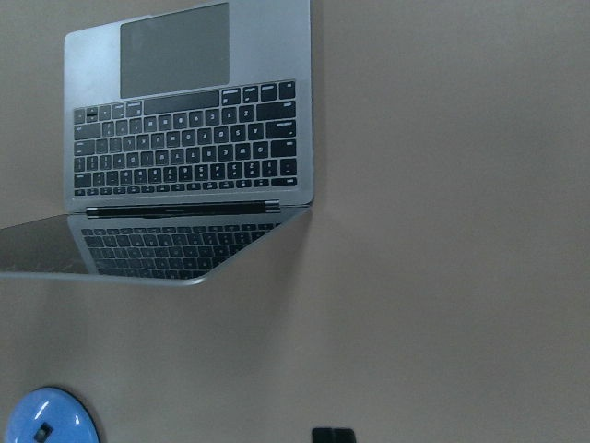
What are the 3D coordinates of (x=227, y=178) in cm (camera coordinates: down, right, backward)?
(-4.2, -7.0, -43.1)

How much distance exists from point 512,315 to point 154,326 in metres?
0.355

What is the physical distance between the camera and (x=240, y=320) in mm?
433

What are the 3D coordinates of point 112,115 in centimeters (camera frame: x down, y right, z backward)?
(-11.7, -20.5, -47.8)

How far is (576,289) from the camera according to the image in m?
0.336

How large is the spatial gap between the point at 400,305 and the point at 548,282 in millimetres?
119

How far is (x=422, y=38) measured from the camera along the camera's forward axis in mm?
378

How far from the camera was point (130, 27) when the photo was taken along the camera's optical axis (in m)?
0.474

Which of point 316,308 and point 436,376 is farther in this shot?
point 316,308

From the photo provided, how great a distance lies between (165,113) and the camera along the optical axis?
45.5 centimetres

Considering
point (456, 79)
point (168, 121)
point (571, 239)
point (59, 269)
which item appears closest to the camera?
point (59, 269)

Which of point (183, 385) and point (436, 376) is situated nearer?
point (436, 376)

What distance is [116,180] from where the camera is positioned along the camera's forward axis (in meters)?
0.475

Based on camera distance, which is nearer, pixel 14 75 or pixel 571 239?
pixel 571 239

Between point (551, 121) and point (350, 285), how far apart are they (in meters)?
0.216

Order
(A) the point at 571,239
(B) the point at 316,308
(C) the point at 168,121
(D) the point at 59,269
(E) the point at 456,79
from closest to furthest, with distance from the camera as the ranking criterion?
1. (D) the point at 59,269
2. (A) the point at 571,239
3. (E) the point at 456,79
4. (B) the point at 316,308
5. (C) the point at 168,121

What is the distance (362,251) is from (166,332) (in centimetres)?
23.3

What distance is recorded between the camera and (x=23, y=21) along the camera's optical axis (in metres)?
0.540

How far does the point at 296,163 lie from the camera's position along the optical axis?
40.6 centimetres

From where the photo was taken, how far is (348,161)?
1.305ft

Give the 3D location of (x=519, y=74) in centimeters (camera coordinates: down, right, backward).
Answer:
(-12.1, 18.5, -35.2)

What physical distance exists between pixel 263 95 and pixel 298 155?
0.071 meters

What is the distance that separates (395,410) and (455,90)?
0.938 ft
